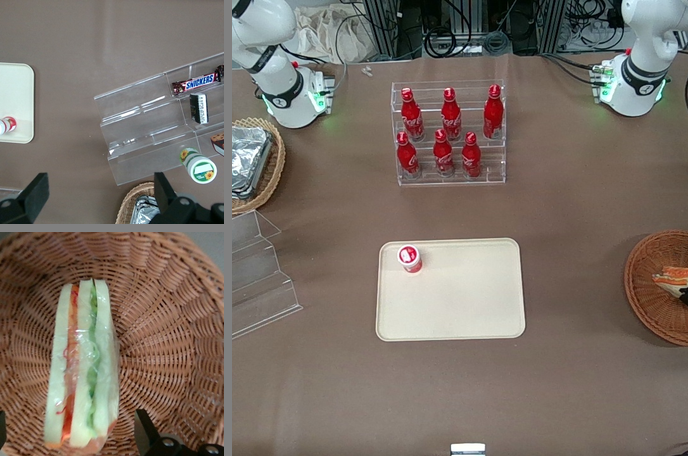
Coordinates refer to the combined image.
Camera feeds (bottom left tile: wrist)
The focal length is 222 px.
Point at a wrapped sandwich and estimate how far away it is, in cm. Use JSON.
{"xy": [84, 369], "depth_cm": 16.8}
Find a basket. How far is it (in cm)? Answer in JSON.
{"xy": [185, 346], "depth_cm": 23.5}
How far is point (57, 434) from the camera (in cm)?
15.1
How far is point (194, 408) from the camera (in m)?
0.23
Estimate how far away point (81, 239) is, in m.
0.21
